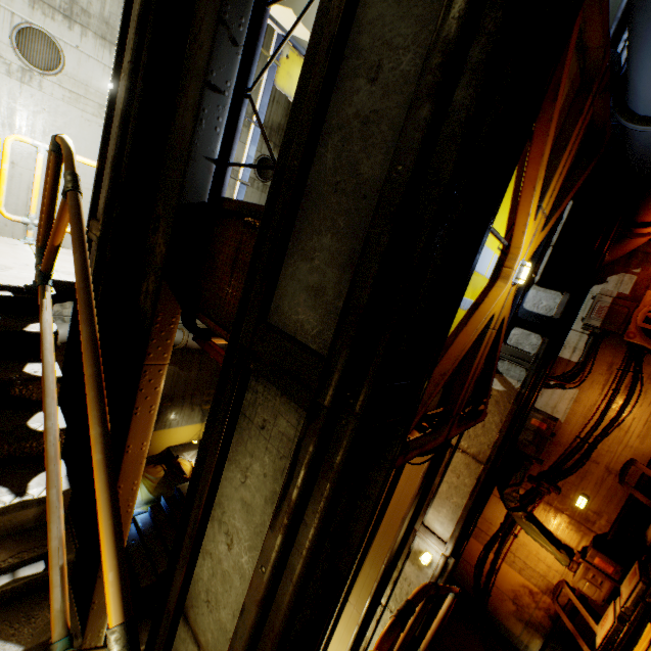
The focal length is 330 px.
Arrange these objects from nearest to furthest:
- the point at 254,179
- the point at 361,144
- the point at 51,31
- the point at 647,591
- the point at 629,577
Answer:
the point at 361,144 → the point at 647,591 → the point at 629,577 → the point at 51,31 → the point at 254,179

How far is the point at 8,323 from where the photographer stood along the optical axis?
2712 mm

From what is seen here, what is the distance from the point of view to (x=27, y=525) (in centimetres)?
216

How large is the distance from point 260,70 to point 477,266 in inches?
414

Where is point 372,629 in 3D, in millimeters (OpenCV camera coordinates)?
(780, 5017, 5423)

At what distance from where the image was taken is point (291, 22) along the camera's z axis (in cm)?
347

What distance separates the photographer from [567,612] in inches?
223

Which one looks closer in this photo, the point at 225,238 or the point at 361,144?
the point at 361,144

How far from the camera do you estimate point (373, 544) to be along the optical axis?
5498 mm

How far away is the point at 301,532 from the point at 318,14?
2537 mm

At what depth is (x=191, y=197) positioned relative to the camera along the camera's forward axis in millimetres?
2877

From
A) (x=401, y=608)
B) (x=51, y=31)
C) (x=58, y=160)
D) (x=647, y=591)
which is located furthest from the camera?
(x=51, y=31)

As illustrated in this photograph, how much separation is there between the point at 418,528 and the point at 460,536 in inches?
24.3

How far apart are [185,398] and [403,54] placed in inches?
495

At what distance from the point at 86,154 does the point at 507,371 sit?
32.2 ft

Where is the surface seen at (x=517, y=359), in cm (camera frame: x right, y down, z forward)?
(252, 44, 429)

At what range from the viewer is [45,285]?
2.73 meters

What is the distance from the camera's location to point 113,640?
1187 millimetres

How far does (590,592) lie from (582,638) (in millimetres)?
930

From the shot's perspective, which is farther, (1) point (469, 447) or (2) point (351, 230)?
(1) point (469, 447)

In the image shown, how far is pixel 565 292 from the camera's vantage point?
3979mm

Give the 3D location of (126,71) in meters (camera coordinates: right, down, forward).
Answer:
(-1.82, -2.33, 2.99)
